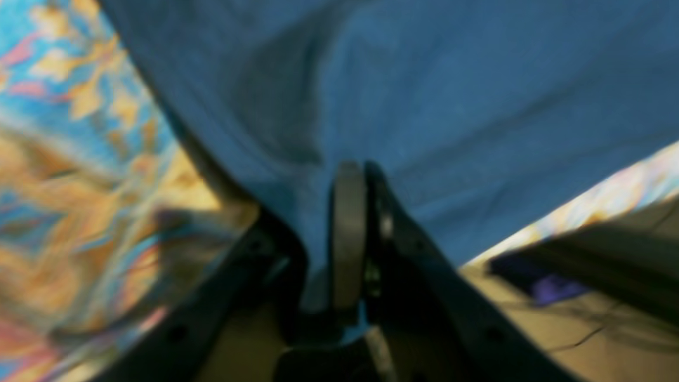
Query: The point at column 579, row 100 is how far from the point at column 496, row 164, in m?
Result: 0.061 metres
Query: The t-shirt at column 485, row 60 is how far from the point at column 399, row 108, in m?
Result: 0.053 metres
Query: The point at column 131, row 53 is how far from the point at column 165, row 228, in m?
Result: 0.083 metres
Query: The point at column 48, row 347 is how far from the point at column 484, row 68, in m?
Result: 0.263 metres
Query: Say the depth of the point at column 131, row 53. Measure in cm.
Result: 18.0 centimetres
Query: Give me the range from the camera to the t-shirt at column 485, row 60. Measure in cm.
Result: 19.7 centimetres
